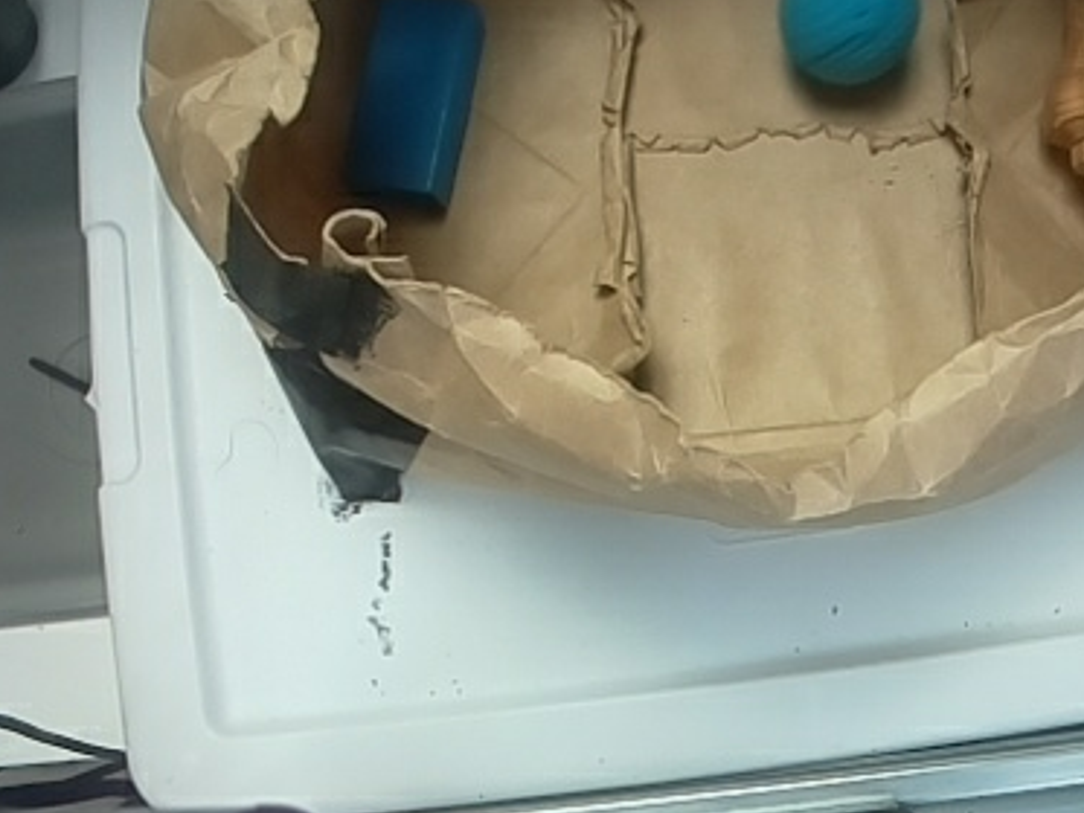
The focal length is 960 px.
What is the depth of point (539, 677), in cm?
29.0
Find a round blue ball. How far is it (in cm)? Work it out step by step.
Position in the image: (850, 13)
Edge pixels: (780, 15), (919, 15)
Apparent span = 919 - 780 = 139 px
Actual span ~ 4.1 cm
Distance from the camera = focal length * actual span / apparent span = 960 * 4.1 / 139 = 28.3 cm
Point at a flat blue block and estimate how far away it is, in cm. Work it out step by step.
Position in the image: (411, 91)
Edge pixels: (361, 86), (469, 108)
Apparent span = sqrt((469 - 361)**2 + (108 - 86)**2) = 110 px
Actual span ~ 3.4 cm
Distance from the camera = focal length * actual span / apparent span = 960 * 3.4 / 110 = 29.7 cm
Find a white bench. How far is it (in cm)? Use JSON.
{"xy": [759, 637], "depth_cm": 28.7}
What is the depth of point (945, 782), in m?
0.281
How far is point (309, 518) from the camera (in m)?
0.297
